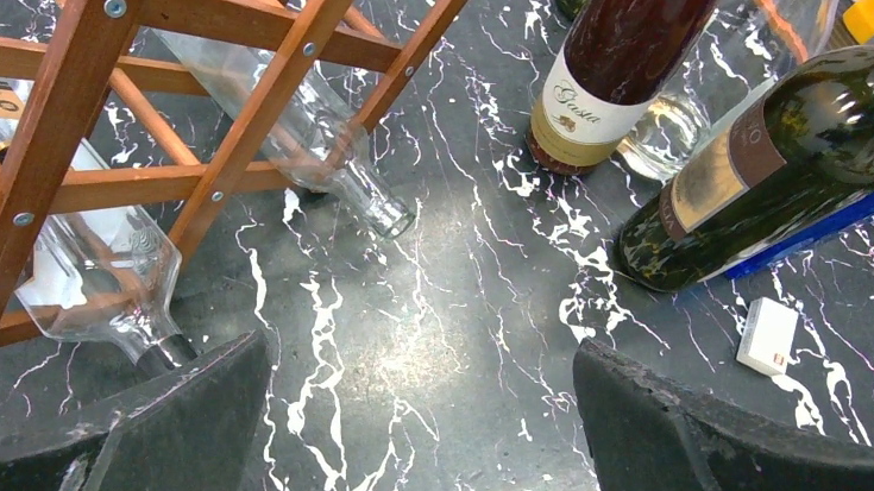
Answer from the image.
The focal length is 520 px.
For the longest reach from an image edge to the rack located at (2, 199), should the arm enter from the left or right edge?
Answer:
right
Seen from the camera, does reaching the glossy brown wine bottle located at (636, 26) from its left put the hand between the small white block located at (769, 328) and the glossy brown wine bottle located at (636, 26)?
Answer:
no
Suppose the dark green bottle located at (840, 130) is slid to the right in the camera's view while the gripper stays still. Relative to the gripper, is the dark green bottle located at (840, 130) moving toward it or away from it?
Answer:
away from it
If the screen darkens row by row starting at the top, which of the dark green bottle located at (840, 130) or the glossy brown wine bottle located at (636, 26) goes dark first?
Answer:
the glossy brown wine bottle
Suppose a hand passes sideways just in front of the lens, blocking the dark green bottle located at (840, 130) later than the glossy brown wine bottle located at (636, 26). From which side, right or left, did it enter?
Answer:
left
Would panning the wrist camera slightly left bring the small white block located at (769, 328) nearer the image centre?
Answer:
no
